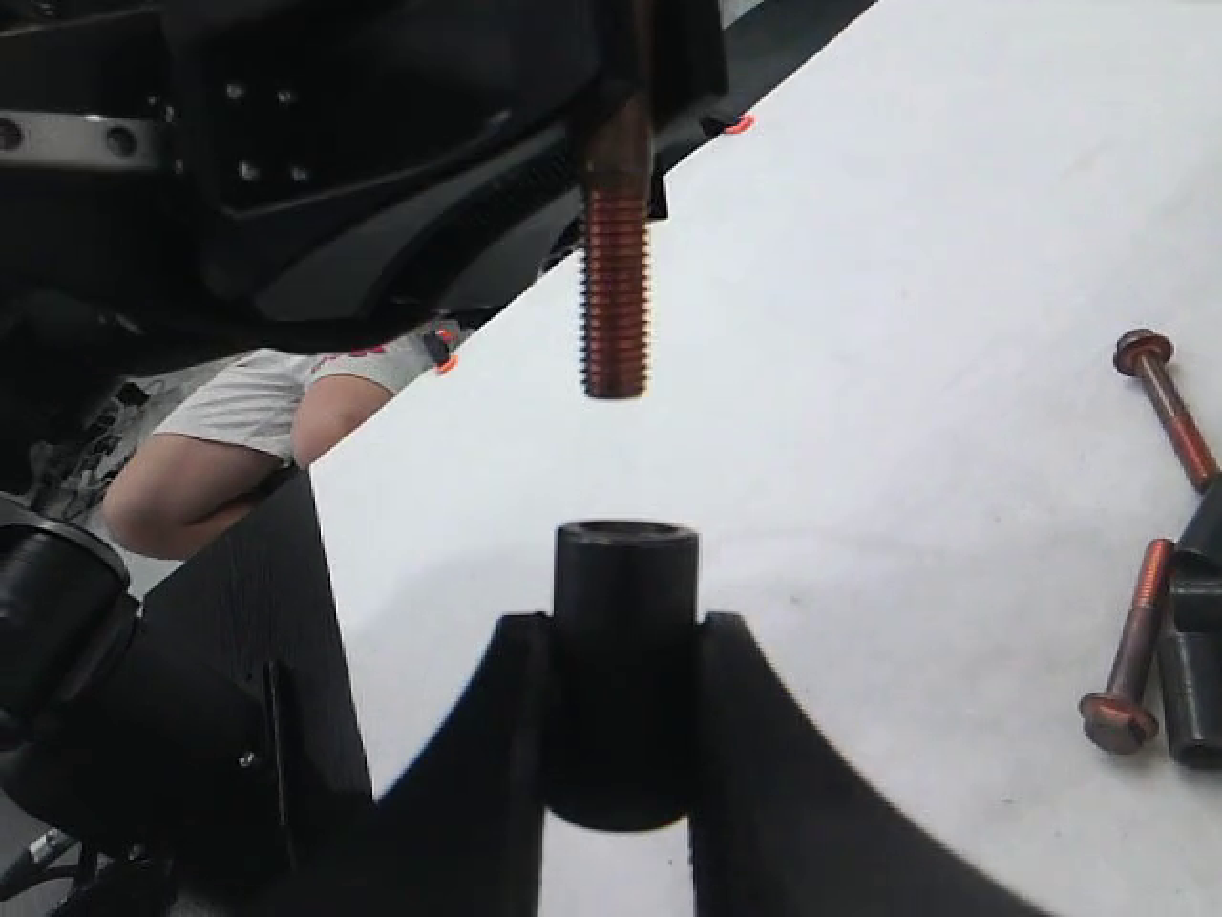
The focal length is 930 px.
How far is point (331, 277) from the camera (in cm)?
12.7
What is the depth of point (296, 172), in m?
0.115
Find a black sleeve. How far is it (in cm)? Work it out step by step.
Pixel: (625, 633)
Endpoints: (614, 832), (632, 523)
Size in pixels = sqrt((632 - 614)^2 + (832 - 523)^2) = 310 px
Physical size ≈ 3.4 cm
Depth = focal length * physical size / size in pixels = 930 * 3.4 / 310 = 10.2 cm
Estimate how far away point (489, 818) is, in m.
0.071
